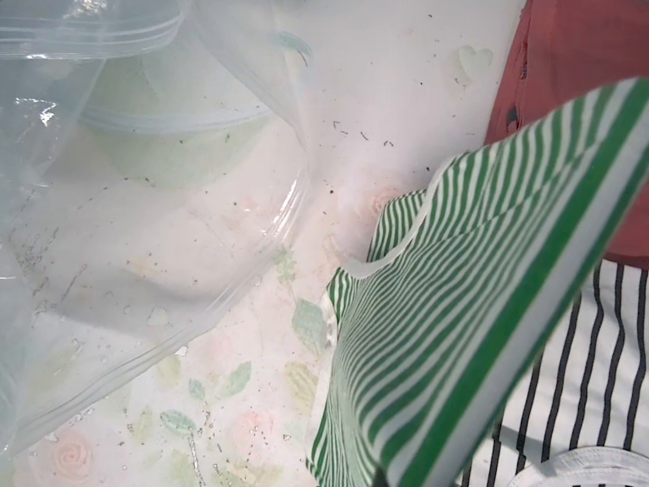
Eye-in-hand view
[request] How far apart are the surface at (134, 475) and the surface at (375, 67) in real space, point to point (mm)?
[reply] around 431 mm
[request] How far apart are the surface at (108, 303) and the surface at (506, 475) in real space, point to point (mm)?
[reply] around 392 mm
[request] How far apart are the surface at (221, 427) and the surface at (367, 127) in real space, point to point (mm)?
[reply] around 301 mm
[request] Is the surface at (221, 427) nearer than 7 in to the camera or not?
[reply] no
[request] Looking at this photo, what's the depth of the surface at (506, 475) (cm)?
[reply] around 28.0 cm
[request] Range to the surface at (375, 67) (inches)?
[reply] around 16.2 in
